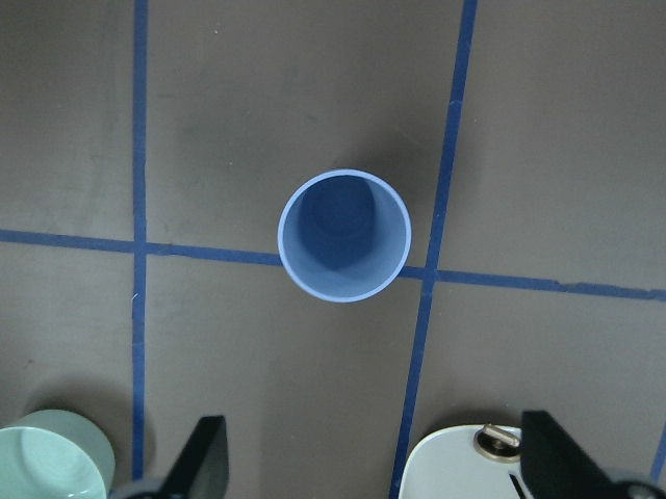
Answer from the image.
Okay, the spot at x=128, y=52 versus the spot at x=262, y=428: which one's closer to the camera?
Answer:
the spot at x=128, y=52
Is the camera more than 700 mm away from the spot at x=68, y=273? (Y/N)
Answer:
N
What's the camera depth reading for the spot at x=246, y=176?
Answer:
375 mm
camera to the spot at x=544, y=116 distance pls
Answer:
366 mm
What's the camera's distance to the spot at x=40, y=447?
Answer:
428 mm
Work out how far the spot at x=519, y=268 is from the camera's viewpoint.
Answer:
395 mm
